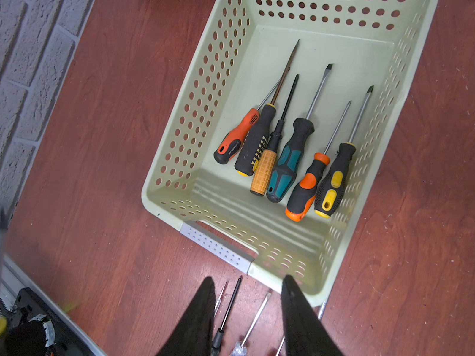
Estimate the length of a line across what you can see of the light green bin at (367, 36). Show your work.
Physical span: about 21.3 cm
Edge pixels: (184, 78), (382, 155)
Span in the image = sqrt((382 - 184)^2 + (155 - 78)^2) = 212 px
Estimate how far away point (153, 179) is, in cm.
23.0
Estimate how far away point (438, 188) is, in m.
0.21
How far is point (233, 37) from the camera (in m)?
0.27
